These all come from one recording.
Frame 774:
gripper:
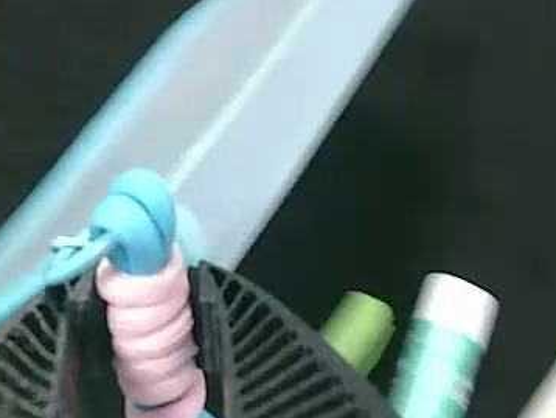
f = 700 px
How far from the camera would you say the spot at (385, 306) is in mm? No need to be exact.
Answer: 301
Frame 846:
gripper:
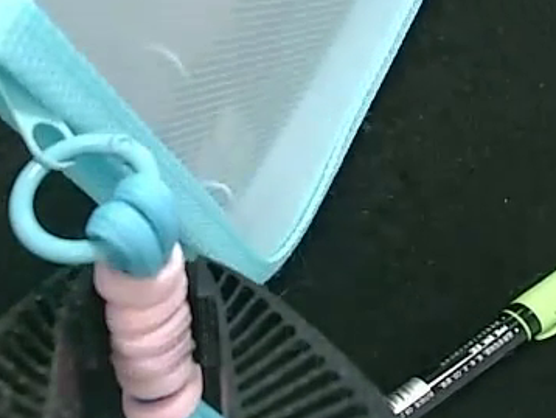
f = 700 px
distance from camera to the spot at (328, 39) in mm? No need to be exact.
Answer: 242
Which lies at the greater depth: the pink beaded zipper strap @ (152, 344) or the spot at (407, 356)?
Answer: spot at (407, 356)
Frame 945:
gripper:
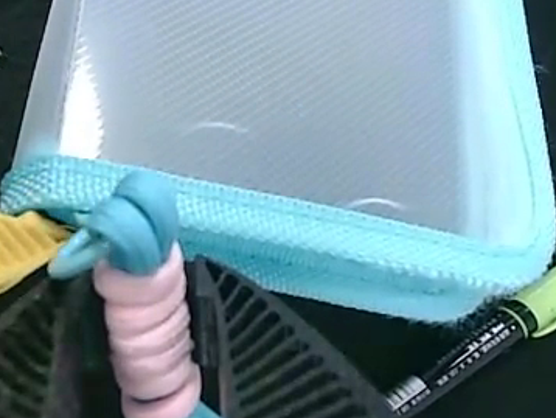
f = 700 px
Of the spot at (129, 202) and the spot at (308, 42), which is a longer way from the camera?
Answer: spot at (308, 42)
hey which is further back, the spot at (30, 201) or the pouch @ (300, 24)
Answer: pouch @ (300, 24)
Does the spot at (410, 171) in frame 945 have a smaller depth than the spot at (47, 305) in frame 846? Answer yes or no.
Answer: no
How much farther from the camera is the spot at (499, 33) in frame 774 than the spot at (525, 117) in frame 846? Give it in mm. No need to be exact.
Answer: 138
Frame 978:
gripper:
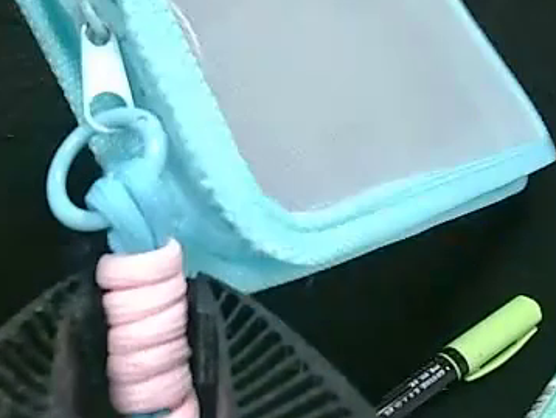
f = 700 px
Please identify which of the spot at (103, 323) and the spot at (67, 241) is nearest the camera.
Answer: spot at (103, 323)
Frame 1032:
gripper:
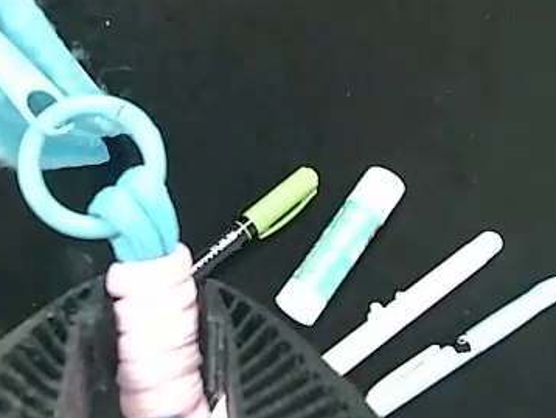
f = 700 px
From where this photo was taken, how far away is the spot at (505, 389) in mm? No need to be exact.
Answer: 335
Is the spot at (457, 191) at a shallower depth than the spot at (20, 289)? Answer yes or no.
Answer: no
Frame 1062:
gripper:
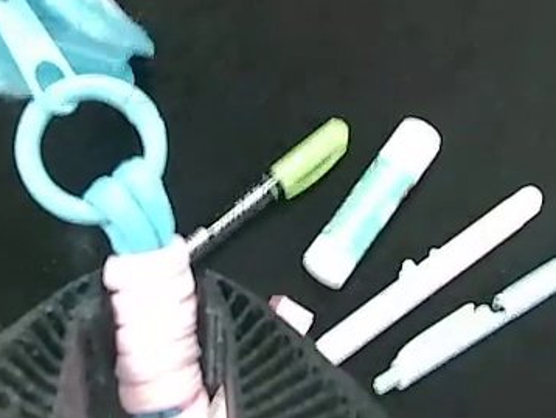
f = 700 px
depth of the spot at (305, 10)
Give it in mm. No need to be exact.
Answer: 283
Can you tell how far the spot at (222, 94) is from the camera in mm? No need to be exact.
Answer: 271
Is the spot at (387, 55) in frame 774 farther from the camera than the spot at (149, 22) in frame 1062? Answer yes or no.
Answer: yes
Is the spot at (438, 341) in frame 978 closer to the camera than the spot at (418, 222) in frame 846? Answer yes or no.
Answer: no
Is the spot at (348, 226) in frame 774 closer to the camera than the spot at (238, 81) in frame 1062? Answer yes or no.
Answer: no
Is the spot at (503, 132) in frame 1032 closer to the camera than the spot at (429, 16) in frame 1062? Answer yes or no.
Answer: no
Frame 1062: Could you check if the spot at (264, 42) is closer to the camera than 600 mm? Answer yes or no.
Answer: yes
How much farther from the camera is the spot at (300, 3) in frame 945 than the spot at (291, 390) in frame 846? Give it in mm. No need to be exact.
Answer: 143
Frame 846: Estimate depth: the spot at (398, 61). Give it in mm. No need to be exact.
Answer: 242
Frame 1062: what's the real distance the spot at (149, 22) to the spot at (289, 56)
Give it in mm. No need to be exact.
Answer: 57
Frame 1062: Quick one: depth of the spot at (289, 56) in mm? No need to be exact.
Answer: 280
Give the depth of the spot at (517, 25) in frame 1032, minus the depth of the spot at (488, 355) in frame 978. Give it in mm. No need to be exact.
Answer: 119
